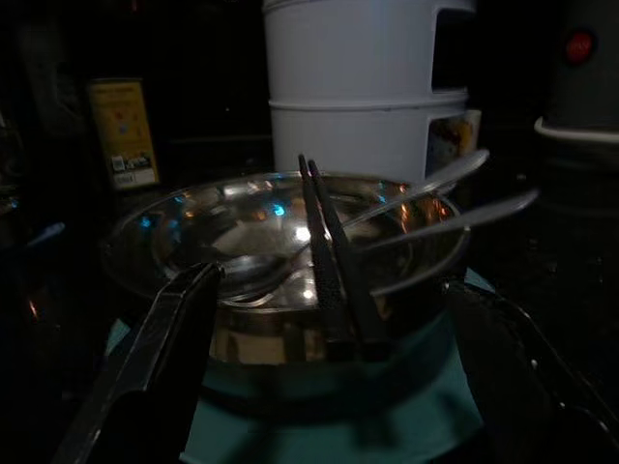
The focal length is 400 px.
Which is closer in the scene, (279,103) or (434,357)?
(434,357)

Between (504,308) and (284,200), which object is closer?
(504,308)

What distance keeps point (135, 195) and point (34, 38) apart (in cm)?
19.5

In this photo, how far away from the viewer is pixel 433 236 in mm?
185

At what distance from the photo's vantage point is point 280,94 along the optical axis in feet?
1.41

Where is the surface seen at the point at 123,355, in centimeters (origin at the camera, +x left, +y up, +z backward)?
(3.4, -2.3, -7.0)

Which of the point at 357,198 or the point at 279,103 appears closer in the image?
the point at 357,198

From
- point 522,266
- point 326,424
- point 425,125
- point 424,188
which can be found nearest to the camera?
point 326,424

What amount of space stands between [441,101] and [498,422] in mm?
372

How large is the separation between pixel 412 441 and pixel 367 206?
0.435 feet

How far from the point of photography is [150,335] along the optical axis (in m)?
0.07

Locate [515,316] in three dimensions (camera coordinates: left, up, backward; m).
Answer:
(-0.042, -0.018, -0.080)

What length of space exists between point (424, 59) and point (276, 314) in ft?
1.11

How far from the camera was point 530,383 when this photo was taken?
6.9 centimetres

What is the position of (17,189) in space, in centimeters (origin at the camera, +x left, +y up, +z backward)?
(28.7, 3.8, -37.8)

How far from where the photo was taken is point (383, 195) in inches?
9.29

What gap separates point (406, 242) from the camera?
19.3 cm

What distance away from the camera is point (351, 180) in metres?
0.25

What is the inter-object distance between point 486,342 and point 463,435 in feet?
0.27

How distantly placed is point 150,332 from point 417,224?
0.526 feet

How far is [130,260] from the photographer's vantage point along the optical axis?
0.583 feet

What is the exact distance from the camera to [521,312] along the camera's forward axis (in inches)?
3.18

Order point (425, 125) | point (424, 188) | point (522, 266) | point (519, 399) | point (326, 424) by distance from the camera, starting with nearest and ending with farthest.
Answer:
point (519, 399) < point (326, 424) < point (424, 188) < point (522, 266) < point (425, 125)
